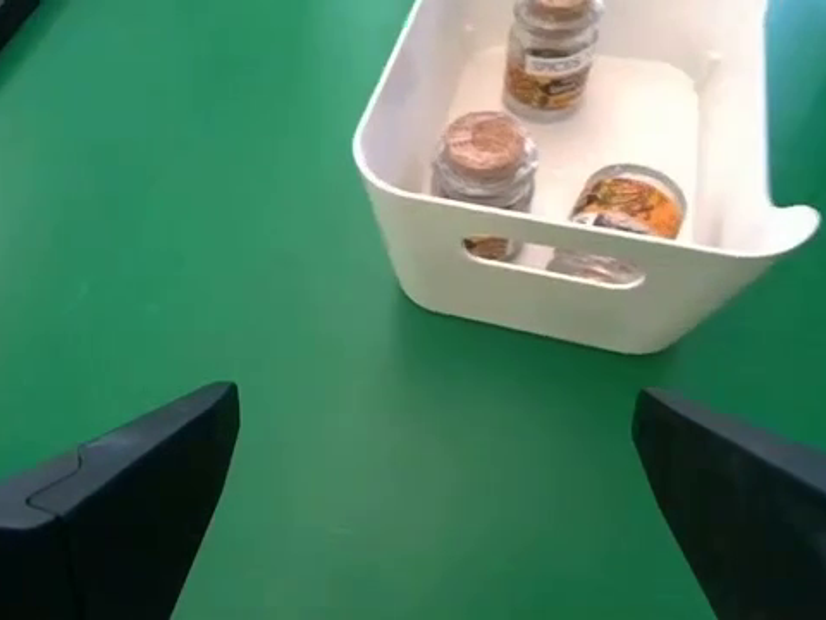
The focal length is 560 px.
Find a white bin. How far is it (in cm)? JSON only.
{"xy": [673, 114], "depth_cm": 28.2}
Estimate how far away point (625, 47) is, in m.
0.30
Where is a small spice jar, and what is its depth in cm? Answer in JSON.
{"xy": [554, 33], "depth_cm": 24.7}
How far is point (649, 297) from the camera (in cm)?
17.8
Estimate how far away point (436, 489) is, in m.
0.21
